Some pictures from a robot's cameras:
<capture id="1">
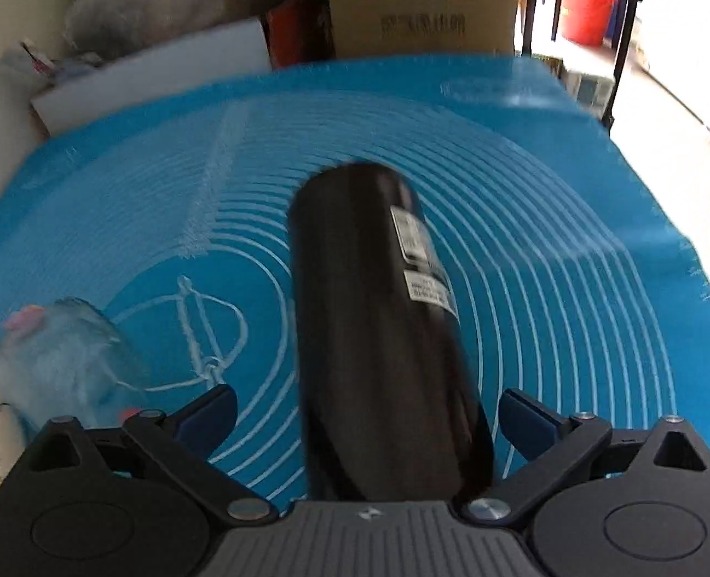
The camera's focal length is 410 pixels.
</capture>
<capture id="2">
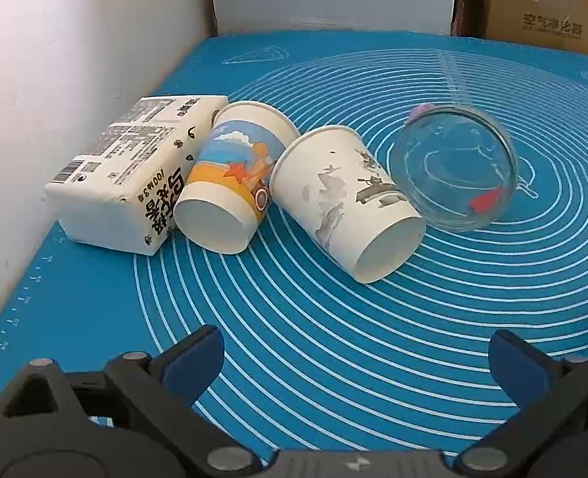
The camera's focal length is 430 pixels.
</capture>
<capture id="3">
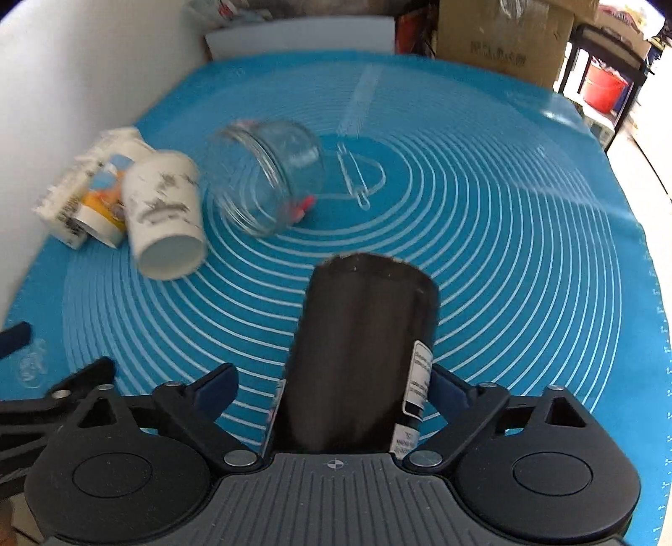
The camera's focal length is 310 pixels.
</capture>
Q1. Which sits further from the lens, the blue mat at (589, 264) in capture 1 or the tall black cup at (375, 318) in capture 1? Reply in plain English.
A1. Of the tall black cup at (375, 318) in capture 1 and the blue mat at (589, 264) in capture 1, the one sitting further away is the blue mat.

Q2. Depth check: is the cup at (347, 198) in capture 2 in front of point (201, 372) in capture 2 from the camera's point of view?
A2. nope

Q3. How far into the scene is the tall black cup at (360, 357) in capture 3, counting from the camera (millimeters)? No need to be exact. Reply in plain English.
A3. The z-distance from the camera to the tall black cup at (360, 357) in capture 3 is 91 mm.

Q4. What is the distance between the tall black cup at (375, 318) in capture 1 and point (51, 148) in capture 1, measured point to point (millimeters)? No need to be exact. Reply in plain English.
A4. The tall black cup at (375, 318) in capture 1 and point (51, 148) in capture 1 are 531 mm apart.

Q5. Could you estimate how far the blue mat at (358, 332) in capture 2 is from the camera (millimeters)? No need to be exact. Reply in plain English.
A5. The blue mat at (358, 332) in capture 2 has a depth from the camera of 226 mm.

